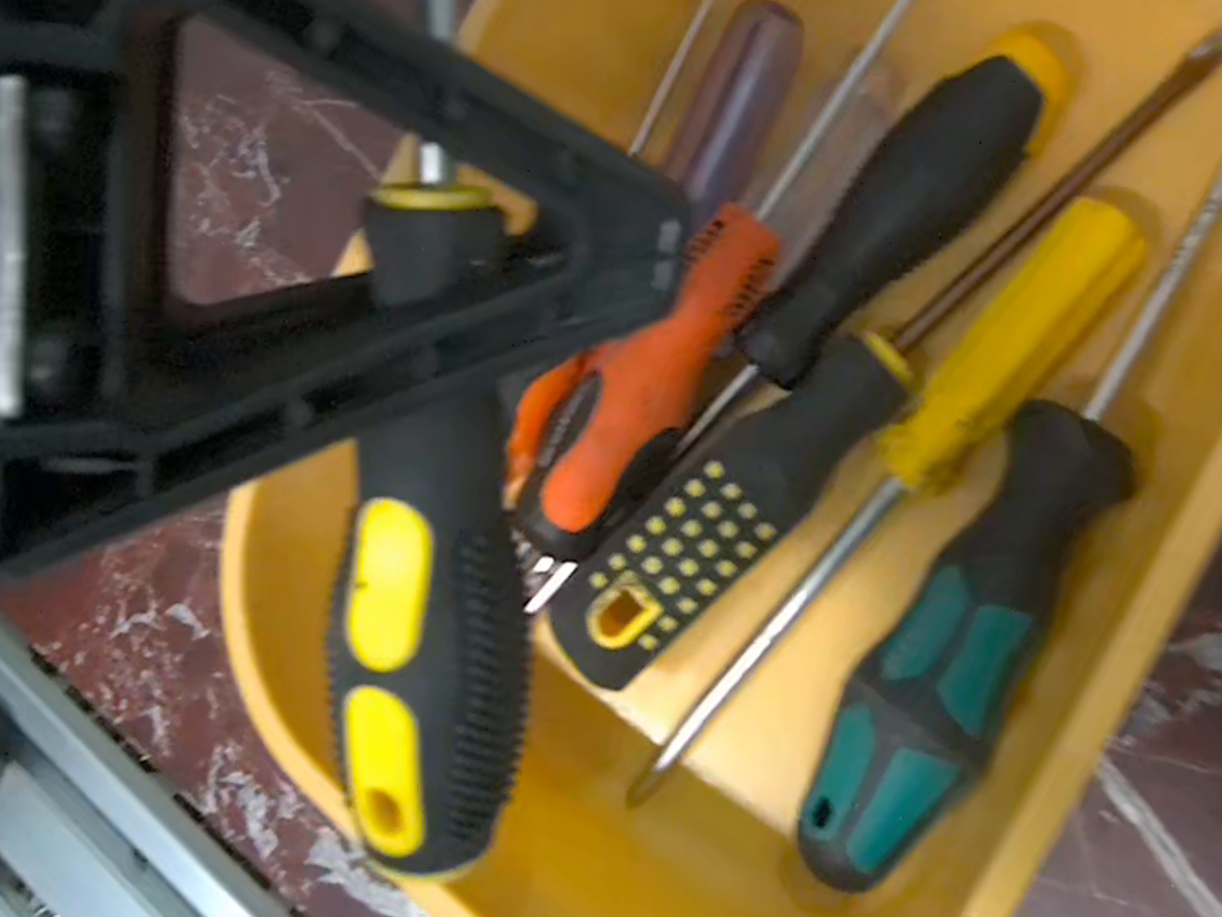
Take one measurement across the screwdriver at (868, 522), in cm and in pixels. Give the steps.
True size ≈ 15.9 cm
Edge pixels: (636, 806), (1124, 211)
Size in pixels = √((1124 - 636)² + (806 - 211)²) = 770 px
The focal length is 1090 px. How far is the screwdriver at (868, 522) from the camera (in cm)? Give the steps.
Distance = focal length × true size / size in pixels = 1090 × 15.9 / 770 = 22.5 cm
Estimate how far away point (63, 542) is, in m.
0.102
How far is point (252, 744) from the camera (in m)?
0.295
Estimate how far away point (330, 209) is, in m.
0.315
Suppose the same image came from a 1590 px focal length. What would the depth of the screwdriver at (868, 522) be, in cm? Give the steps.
Distance = focal length × true size / size in pixels = 1590 × 15.9 / 770 = 32.8 cm
